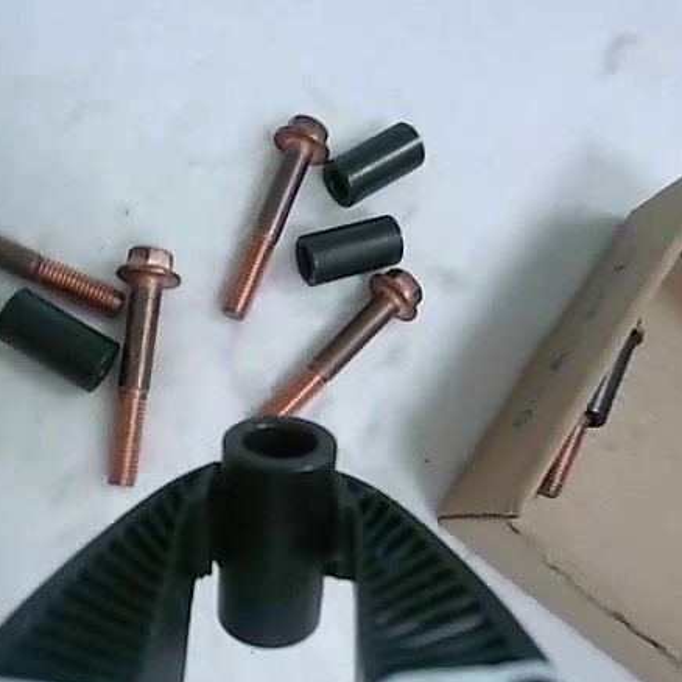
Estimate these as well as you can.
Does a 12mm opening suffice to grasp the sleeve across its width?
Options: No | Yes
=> No
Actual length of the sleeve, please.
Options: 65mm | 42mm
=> 42mm
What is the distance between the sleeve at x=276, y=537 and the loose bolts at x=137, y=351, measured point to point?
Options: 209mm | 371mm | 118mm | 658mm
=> 118mm
